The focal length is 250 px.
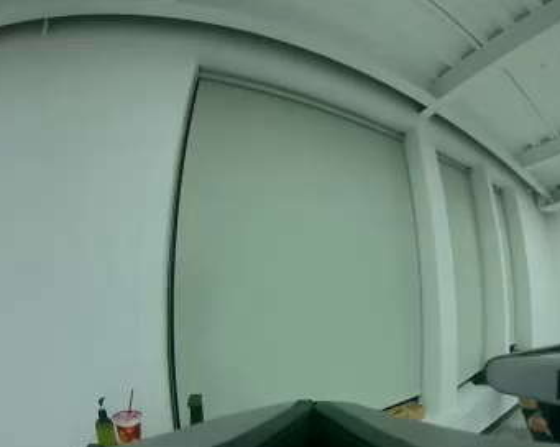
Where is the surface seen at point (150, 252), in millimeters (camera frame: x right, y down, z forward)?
(-481, 91, 870)

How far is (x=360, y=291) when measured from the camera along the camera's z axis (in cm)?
127.6

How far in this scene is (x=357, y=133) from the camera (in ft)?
5.360

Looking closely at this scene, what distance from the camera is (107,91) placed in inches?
39.22

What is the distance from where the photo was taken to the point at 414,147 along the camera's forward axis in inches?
66.05

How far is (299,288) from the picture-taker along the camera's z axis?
1177 mm

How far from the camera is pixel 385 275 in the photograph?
136.3cm

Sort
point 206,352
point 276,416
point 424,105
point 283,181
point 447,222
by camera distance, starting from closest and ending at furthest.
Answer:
point 276,416 → point 206,352 → point 283,181 → point 447,222 → point 424,105

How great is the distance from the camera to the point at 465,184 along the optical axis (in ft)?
6.483

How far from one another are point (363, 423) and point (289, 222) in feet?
3.954

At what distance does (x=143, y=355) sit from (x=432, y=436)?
3.103 ft

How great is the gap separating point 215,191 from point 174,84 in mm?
557

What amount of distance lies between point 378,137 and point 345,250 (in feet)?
3.040

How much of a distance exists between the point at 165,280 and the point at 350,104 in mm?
1507

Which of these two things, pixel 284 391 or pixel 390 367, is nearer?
pixel 284 391

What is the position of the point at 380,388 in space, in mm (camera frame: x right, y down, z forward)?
(570, 927, 1127)

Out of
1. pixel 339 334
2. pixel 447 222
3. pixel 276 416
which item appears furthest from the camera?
pixel 447 222

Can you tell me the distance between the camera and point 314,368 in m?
1.067

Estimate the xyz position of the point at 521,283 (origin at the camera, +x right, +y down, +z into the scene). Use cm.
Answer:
(248.6, 48.5, 182.6)

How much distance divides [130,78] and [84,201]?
2.081ft

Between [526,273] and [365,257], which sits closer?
[365,257]

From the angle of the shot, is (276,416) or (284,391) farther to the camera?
(284,391)

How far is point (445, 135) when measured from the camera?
1760mm
